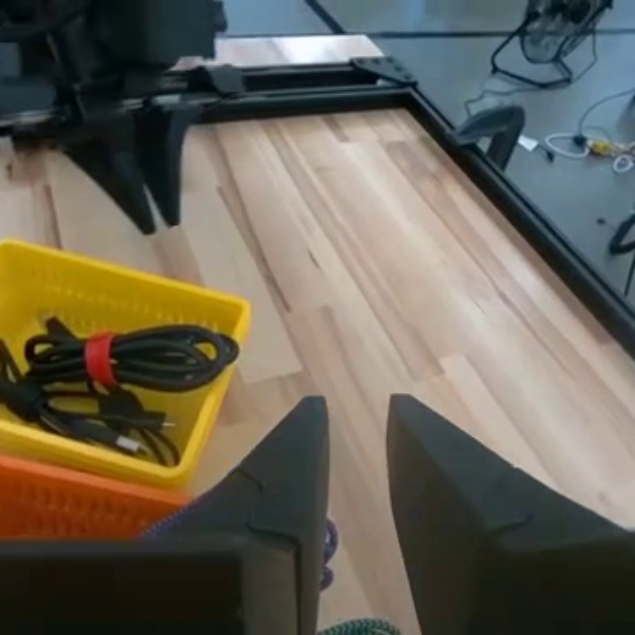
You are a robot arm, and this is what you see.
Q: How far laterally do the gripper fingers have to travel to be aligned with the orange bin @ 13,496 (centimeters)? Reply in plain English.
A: Roughly 13.9 cm left.
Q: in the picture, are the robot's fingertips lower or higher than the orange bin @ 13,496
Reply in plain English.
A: The robot's fingertips are higher in the picture.
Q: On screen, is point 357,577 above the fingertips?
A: No.
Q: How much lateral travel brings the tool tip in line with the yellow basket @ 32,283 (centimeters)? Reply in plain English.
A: Something like 17.6 cm left.
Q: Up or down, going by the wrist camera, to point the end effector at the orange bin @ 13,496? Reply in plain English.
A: Shift down.
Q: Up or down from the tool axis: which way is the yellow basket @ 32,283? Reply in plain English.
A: Move down.
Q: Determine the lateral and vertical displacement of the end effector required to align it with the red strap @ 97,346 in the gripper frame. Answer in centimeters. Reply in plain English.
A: The gripper should go 11.8 cm left and 5.8 cm down.
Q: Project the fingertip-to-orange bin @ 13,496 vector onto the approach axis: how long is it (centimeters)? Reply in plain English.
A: About 10.9 cm, forward only.
